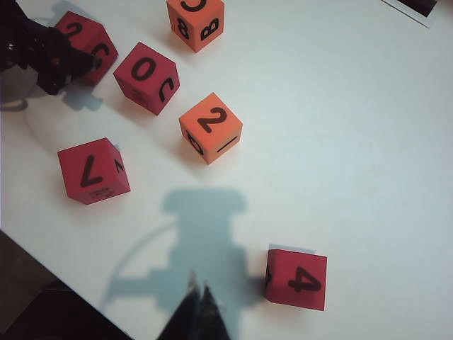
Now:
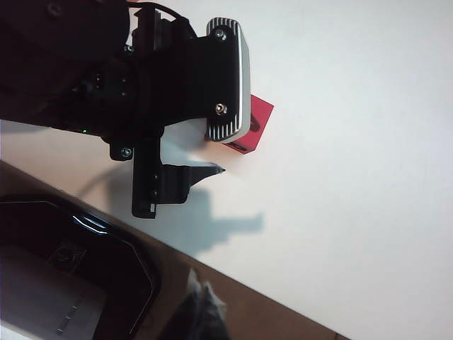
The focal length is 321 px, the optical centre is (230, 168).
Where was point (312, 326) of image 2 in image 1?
out of view
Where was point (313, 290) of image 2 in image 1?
out of view
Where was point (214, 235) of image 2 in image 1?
out of view
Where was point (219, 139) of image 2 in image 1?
moved
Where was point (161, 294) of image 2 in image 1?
out of view
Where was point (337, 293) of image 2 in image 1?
out of view
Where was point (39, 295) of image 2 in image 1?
out of view
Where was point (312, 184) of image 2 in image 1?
out of view
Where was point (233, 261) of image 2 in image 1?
out of view
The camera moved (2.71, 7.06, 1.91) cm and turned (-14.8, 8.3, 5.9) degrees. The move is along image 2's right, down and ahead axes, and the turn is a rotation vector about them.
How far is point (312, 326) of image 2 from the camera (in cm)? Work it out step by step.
In image 1: out of view, so can't triangulate
Estimated depth ≈ 113.2 cm
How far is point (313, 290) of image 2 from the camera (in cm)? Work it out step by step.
In image 1: out of view, so can't triangulate
Estimated depth ≈ 37.6 cm
